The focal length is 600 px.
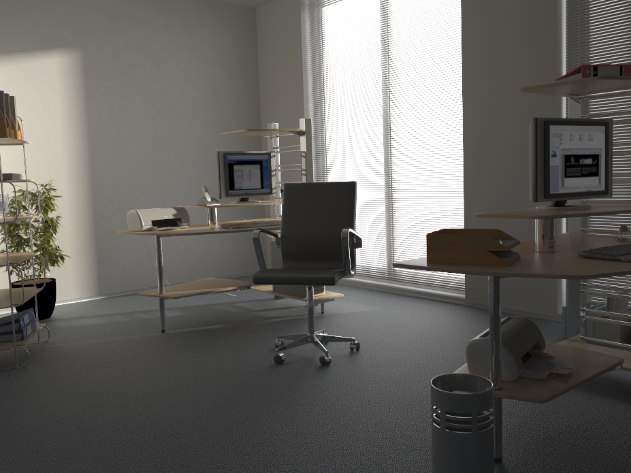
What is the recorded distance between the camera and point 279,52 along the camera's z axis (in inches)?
256

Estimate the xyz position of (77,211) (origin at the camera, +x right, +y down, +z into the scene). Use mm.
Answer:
(-2210, -228, 5649)

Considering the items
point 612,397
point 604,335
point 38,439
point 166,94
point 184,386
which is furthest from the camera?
point 166,94

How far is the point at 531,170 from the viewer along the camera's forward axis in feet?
8.81

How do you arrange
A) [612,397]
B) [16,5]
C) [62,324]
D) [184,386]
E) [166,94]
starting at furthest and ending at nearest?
[166,94] > [16,5] > [62,324] > [184,386] > [612,397]

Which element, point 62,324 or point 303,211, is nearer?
point 303,211

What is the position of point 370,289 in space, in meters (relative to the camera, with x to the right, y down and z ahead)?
(0.52, 0.50, 5.69)

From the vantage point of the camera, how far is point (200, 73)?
6.37m

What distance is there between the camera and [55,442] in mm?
2582

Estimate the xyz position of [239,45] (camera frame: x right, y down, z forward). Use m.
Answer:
(-0.83, -2.10, 6.65)

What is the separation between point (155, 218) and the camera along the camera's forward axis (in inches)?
175

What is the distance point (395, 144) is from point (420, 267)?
3.30 m

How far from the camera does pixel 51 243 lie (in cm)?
524

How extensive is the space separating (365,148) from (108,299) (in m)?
2.84

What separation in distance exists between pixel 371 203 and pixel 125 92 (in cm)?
262

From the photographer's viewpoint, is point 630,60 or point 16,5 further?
point 16,5

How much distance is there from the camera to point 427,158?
514 centimetres

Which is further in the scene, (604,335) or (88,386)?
(604,335)

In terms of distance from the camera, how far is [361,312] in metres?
4.80

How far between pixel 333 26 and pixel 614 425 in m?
4.73

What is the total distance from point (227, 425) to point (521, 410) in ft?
4.32

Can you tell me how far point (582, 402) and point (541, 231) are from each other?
2.89 feet

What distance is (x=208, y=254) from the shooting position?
6.55 m
